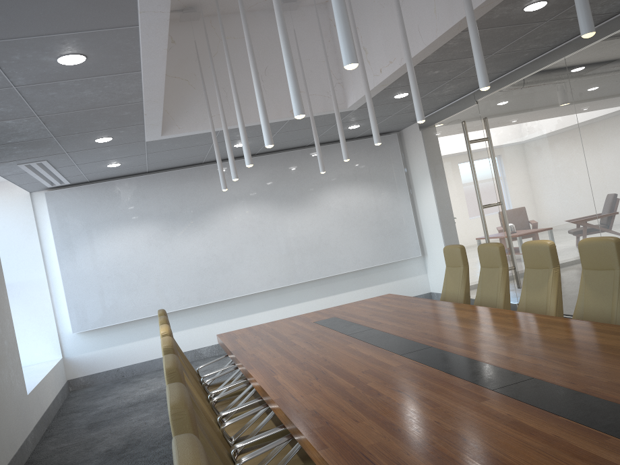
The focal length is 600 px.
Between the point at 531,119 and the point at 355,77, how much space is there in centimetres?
243

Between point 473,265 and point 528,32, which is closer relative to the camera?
point 528,32

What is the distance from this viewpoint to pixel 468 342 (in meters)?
4.38

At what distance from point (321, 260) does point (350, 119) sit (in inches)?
118

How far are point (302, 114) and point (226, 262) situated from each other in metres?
7.39

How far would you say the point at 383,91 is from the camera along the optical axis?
7.79 meters

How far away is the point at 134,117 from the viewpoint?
21.3 feet

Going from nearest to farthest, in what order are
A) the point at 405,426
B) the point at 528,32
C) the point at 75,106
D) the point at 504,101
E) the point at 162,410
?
the point at 405,426
the point at 75,106
the point at 528,32
the point at 162,410
the point at 504,101

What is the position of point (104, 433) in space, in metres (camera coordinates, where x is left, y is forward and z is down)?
(2.47, 7.19, 2.42)

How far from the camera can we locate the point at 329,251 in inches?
447

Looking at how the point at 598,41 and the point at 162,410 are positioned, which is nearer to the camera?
the point at 598,41

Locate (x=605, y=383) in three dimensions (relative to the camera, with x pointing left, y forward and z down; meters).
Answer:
(-1.46, 2.97, 0.74)

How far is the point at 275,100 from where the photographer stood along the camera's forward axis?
26.7ft

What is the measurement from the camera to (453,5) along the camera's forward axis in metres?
5.39

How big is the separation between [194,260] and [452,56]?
599cm

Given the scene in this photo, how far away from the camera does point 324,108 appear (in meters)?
8.32

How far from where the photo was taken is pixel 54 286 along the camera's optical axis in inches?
405

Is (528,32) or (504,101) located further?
(504,101)

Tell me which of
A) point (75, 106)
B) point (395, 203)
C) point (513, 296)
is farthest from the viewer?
point (395, 203)

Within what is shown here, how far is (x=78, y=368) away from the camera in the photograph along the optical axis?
10.3m

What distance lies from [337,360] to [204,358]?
669 centimetres

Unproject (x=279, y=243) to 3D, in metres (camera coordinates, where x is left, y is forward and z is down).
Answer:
(0.57, 11.12, 0.21)

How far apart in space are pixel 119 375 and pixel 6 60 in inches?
293
